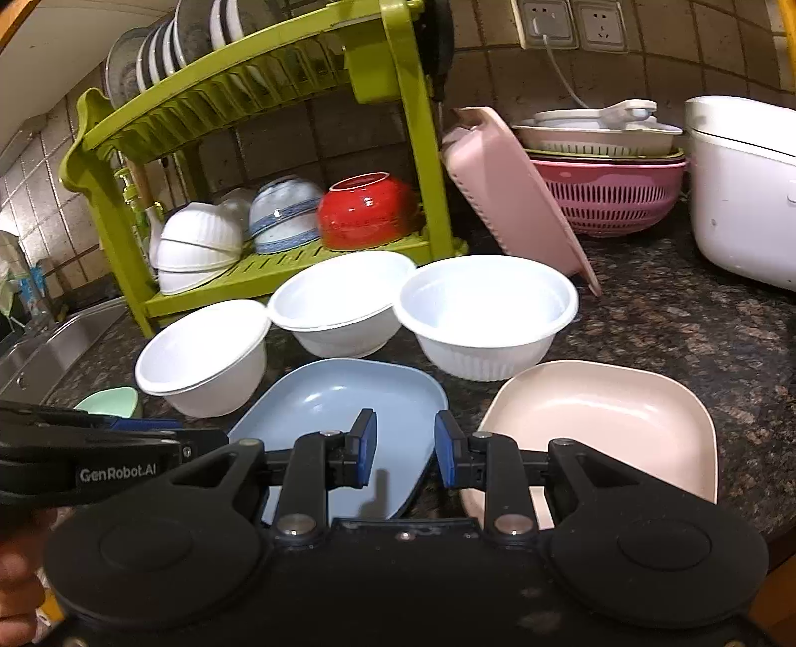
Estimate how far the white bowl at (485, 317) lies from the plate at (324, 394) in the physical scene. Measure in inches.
Just about 5.5 inches.
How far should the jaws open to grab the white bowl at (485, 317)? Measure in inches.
4.3 inches
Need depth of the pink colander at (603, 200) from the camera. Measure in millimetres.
I'd estimate 354 millimetres.
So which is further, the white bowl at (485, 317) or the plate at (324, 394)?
The more distant is the white bowl.
